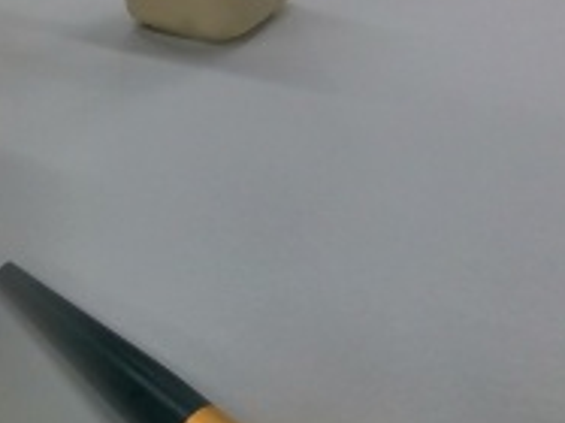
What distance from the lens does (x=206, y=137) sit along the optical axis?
0.930ft

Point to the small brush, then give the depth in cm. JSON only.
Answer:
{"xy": [176, 412], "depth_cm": 16.2}

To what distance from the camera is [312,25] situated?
1.220 feet

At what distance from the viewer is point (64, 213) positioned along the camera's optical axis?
0.24 metres

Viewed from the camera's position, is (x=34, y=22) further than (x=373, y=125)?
Yes

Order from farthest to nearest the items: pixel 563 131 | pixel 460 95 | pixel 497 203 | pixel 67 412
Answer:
pixel 460 95
pixel 563 131
pixel 497 203
pixel 67 412

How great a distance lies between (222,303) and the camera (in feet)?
0.69

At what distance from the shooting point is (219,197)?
25.0 cm

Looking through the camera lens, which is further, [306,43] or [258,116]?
[306,43]

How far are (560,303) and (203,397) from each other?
11.4 cm

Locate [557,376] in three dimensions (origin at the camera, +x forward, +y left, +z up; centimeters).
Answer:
(18.9, -7.5, -4.5)

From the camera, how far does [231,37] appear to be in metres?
0.35

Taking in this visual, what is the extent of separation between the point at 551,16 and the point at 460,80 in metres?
0.10

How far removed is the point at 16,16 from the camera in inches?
15.31

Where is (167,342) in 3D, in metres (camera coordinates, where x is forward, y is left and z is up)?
(0.197, 0.034, -0.039)

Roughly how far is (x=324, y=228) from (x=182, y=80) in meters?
0.13

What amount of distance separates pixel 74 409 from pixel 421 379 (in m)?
0.10

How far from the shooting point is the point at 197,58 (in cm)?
34.2
